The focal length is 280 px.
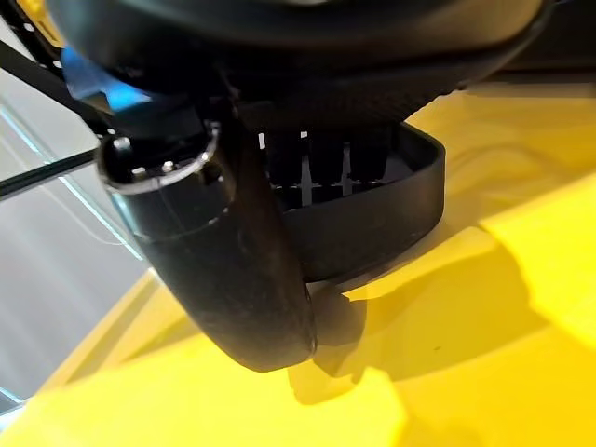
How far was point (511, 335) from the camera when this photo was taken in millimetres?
68

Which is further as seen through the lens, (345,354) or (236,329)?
(345,354)

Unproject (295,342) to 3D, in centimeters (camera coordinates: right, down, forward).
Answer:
(0.0, 2.8, 7.2)

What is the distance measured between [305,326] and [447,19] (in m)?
0.069

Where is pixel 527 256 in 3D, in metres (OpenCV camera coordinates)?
(0.068, 0.007, 0.082)

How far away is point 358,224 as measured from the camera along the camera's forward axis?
0.302ft

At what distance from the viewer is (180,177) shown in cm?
4.7

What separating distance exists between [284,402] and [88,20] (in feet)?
0.328

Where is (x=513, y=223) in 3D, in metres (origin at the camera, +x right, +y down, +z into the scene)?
(0.073, -0.003, 0.094)

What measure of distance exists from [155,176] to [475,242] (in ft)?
0.323

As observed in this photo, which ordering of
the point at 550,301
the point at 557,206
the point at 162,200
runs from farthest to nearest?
the point at 557,206 → the point at 550,301 → the point at 162,200

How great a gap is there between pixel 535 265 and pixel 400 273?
1.49 inches

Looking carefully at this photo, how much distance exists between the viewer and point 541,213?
9.1 centimetres

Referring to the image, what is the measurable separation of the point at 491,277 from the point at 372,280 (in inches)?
1.47

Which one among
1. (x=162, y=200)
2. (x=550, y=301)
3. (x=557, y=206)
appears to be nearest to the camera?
(x=162, y=200)

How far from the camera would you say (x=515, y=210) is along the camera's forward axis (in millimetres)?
98

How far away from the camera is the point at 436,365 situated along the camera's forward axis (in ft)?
0.236

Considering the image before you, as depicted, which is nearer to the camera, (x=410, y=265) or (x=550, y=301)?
(x=550, y=301)

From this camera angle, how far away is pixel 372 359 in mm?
82

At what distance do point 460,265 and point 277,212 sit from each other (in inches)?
2.57

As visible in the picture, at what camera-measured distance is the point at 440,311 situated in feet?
0.272

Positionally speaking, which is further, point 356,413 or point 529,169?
point 529,169

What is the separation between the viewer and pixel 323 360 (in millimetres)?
91
